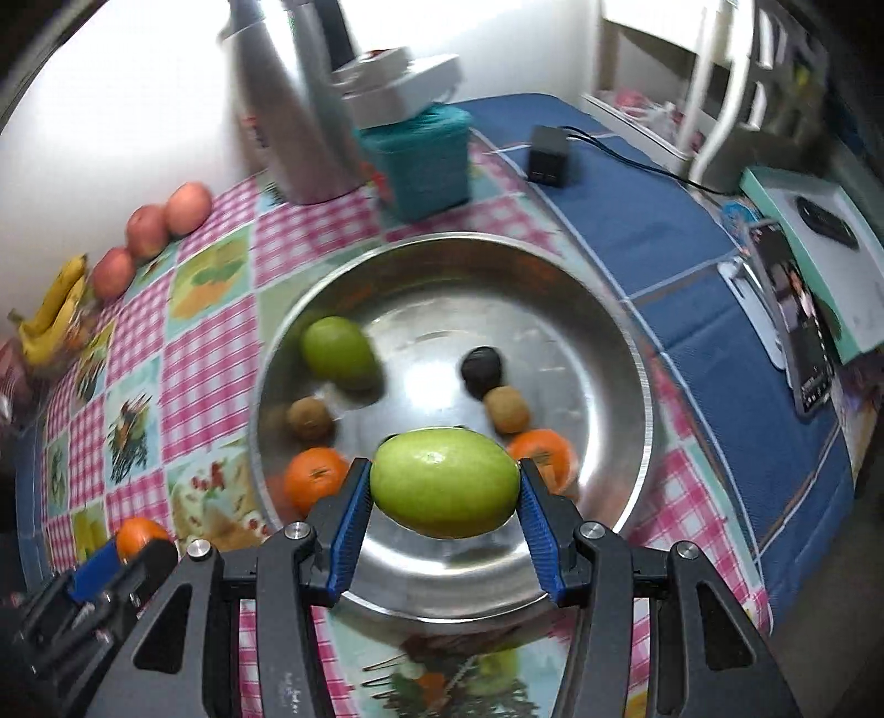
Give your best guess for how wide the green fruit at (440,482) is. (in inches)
1.9 inches
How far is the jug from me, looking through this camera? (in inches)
8.0 inches
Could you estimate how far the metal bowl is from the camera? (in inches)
9.1 inches
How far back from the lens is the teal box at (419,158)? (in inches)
8.3 inches
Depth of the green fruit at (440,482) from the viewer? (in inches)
3.8 inches
